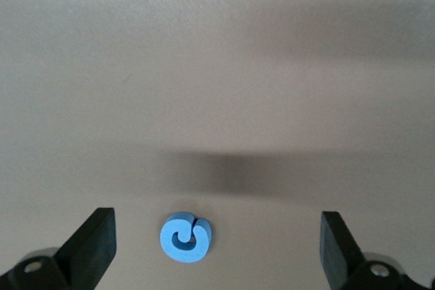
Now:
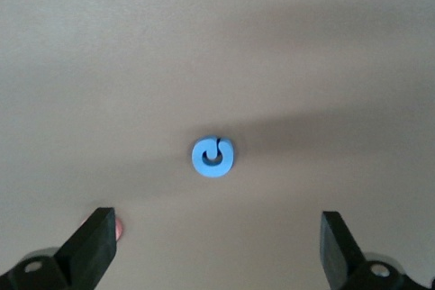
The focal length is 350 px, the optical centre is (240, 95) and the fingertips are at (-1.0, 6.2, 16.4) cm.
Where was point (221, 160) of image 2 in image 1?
[195, 246]
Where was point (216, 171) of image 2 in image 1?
[188, 256]
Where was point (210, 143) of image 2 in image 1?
[183, 224]
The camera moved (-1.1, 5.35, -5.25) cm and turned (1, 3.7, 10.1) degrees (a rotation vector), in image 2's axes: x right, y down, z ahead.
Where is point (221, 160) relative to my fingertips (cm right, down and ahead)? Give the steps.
Same point in image 1: (195, 246)
Lens distortion: small
With the camera's turn undone = (195, 246) rotated by (-1, -3.7, -10.1) degrees = (200, 262)
Disparity in y = 262 − 160 = 102 px
Pixels from centre = 262 − 95 = 167 px
Depth = (focal length × move down − pixels from centre × move ahead) ÷ disparity = (350 × 5.35 − 167 × (-5.25)) ÷ 102 = (1872.5 − (-876.75)) ÷ 102 = 2749.25 ÷ 102 = 27.0 cm
Right of the camera = (x − centre x) × depth ÷ focal length = (221 − 240) × 27.0 ÷ 350 = -1.5 cm
Down from the camera = (y − centre y) × depth ÷ focal length = (160 − 95) × 27.0 ÷ 350 = 5.0 cm
From the fingertips = (right, down, depth) − fingertips = (-1.5, 5.0, 27.0) − (-1.0, 6.2, 16.4) = (-0.5, -1.2, 10.6) cm
Between the fingers? no
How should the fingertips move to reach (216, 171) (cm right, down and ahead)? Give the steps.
Same point in image 1: (188, 256)
Lens distortion: small
With the camera's turn undone = (188, 256) rotated by (-1, -3.7, -10.1) degrees = (194, 274)
Disparity in y = 274 − 171 = 103 px
Pixels from centre = 274 − 95 = 179 px
Depth = (focal length × move down − pixels from centre × move ahead) ÷ disparity = (350 × 5.35 − 179 × (-5.25)) ÷ 103 = (1872.5 − (-939.75)) ÷ 103 = 2812.25 ÷ 103 = 27.3 cm
Right of the camera = (x − centre x) × depth ÷ focal length = (216 − 240) × 27.3 ÷ 350 = -1.9 cm
Down from the camera = (y − centre y) × depth ÷ focal length = (171 − 95) × 27.3 ÷ 350 = 5.9 cm
From the fingertips = (right, down, depth) − fingertips = (-1.9, 5.9, 27.3) − (-1.0, 6.2, 16.4) = (-0.9, -0.3, 10.9) cm
Between the fingers? no
